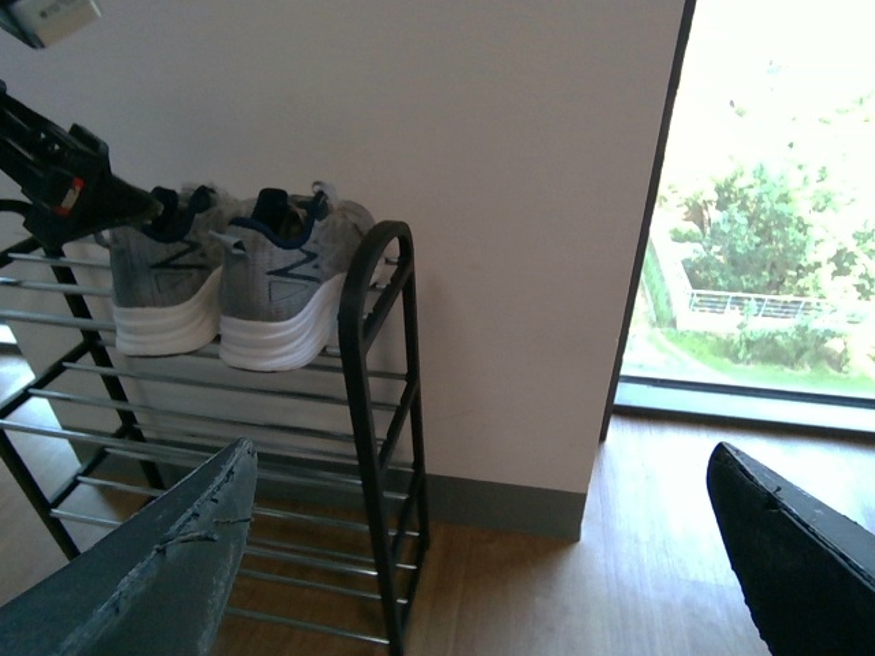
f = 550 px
> left or right of the jaws: the sneaker @ (166, 263)
Left, no doubt.
> How far forward until the jaws are level with the sneaker @ (166, 263), in inches?
12 inches more.
